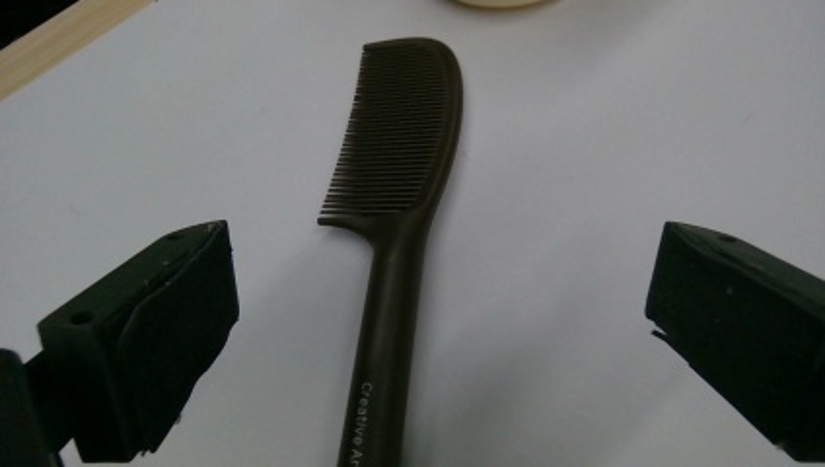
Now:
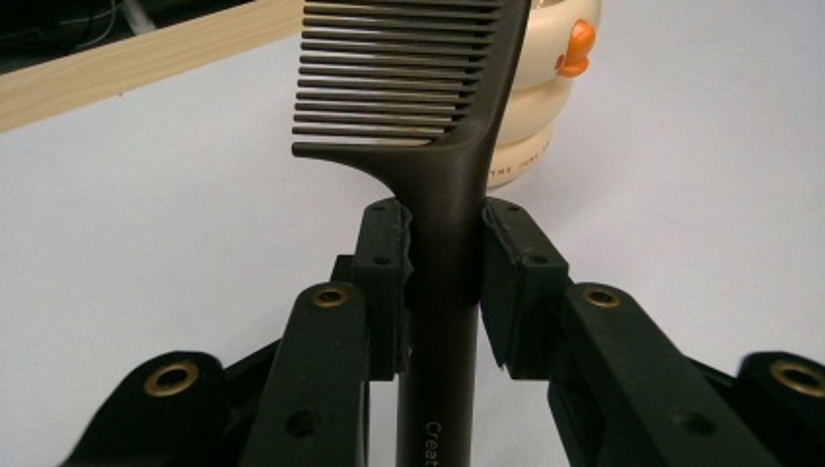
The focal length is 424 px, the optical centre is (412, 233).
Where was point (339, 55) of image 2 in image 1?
moved
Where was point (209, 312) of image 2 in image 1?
[278, 169]
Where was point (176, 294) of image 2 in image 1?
[245, 160]
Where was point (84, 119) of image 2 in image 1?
[128, 25]
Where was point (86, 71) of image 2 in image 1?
out of view
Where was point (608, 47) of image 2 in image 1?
out of view
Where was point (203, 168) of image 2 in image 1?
[245, 43]
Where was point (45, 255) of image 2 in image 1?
[125, 148]
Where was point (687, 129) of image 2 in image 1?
out of view
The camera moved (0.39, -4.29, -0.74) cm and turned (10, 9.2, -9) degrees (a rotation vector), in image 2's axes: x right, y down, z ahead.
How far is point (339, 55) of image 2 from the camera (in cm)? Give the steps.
In image 1: it moved, so can't triangulate
Depth by eye ≈ 9.4 cm
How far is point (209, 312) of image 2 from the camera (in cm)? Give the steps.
In image 1: (278, 169)
Lens distortion: small
Corrected for the turn = (278, 169) rotated by (-10, -9.2, 9) degrees = (208, 215)
Shift in y = 215 − 312 = -97 px
Pixels from centre = 215 − 233 = -18 px
Depth = (focal length × move down − pixels from centre × move ahead) ÷ shift = (424 × (-4.29) − (-18) × (-0.74)) ÷ (-97) = (-1818.96 − 13.32) ÷ (-97) = -1832.28 ÷ (-97) = 18.9 cm
